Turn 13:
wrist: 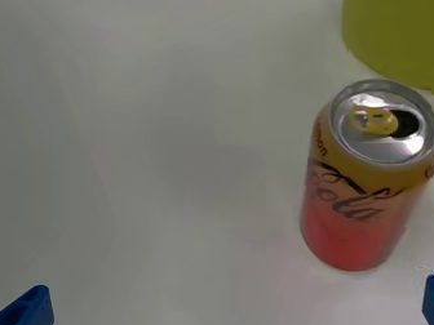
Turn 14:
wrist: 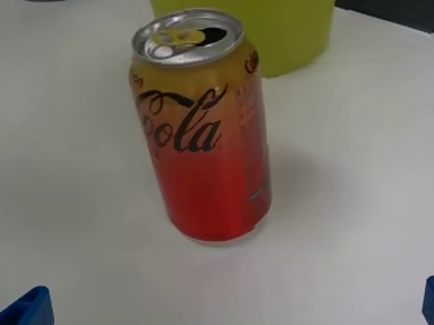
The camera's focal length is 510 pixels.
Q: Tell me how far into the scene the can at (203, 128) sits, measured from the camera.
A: about 24.4 cm
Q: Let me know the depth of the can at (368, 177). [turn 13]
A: about 24.2 cm
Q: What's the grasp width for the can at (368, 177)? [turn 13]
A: about 6.2 cm
